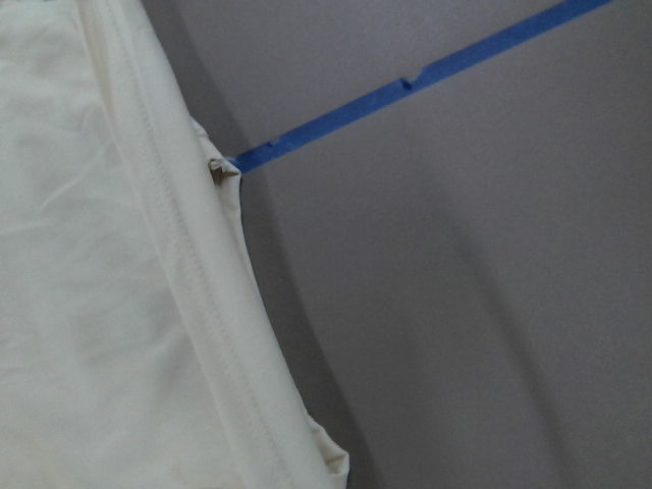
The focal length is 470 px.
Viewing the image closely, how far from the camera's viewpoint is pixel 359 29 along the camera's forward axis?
0.784ft

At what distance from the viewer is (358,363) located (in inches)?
9.08

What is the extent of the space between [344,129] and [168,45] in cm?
11.0

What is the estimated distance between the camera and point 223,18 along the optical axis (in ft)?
0.827

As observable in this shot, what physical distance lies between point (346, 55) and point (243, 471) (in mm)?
209

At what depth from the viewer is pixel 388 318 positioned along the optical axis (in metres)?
0.229

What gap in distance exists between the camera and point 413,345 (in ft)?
0.744

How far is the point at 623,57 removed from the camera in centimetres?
21.8

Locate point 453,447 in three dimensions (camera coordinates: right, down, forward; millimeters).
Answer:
(59, 96, 221)

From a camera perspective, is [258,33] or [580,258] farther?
[258,33]

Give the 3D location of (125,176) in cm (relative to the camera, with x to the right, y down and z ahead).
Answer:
(-10.5, -3.5, 24.6)

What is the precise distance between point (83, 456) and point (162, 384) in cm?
5.5

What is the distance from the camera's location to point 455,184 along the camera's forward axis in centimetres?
22.7

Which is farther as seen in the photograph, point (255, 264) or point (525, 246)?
point (255, 264)

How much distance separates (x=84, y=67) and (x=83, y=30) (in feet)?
0.067

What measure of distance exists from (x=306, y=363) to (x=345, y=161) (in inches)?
4.05

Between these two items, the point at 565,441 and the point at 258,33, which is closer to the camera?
the point at 565,441

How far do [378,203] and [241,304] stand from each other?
3.26 inches

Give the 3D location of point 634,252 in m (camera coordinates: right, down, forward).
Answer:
(0.139, 0.004, 0.213)

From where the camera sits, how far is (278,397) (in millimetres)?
221

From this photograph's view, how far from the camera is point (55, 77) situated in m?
0.259
